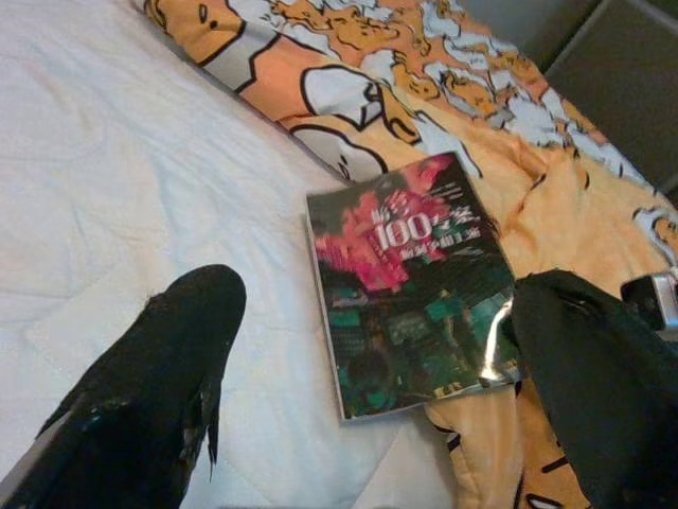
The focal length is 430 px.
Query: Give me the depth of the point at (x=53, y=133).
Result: About 0.371 m
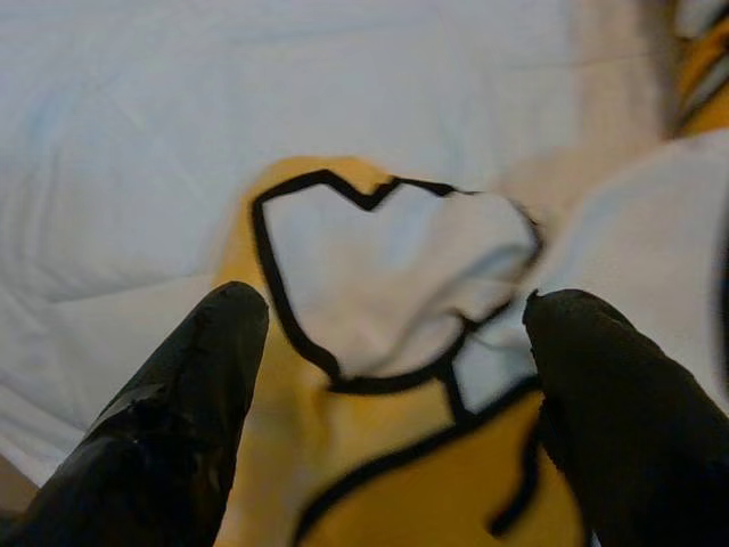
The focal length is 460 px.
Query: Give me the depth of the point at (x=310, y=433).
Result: About 0.138 m
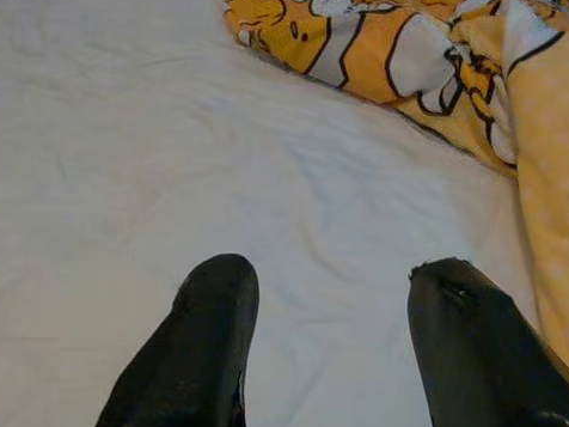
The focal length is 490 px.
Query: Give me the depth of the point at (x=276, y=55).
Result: About 0.647 m
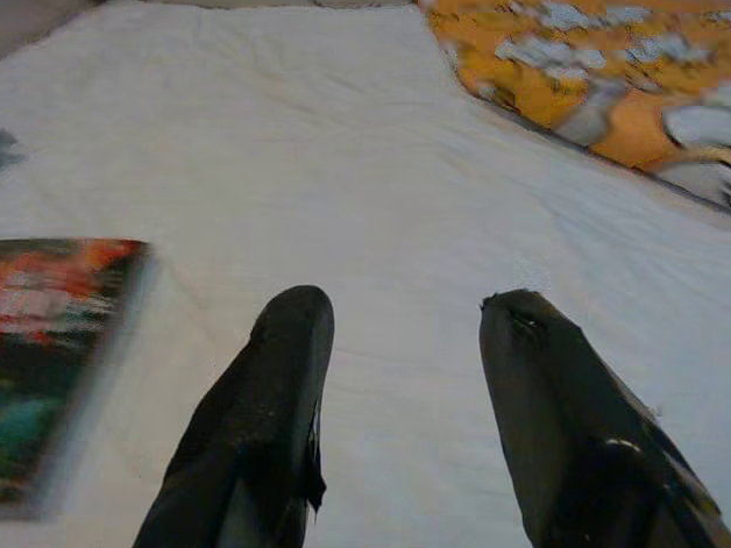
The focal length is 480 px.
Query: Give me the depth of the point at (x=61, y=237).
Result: About 0.426 m
